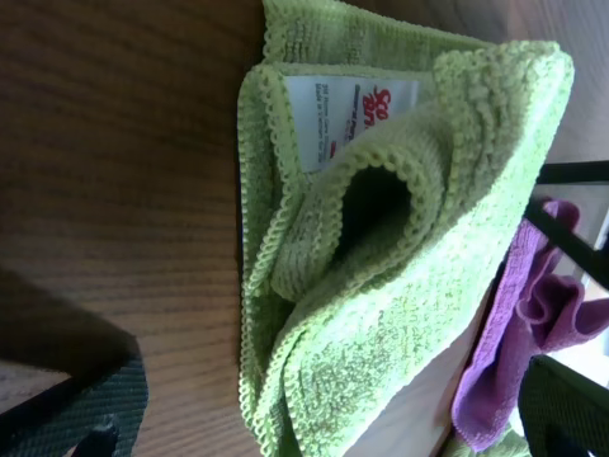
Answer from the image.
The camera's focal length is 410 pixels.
(1) How much lateral travel brings the tool tip in line with the white tag? Roughly is fine.
Solution: It comes to 4 millimeters to the right.
(2) how much further forward from fingertips to the cloth near (543, 321)
Roughly is fine.
Solution: Looks like 241 millimeters.
(3) How far does the camera sit from the white tag? Roughly is fine.
Solution: 101 millimeters from the camera.
(4) In the gripper's own coordinates, how far up or down is the white tag from its approach axis? Roughly is fine.
Solution: Go 55 millimeters up.
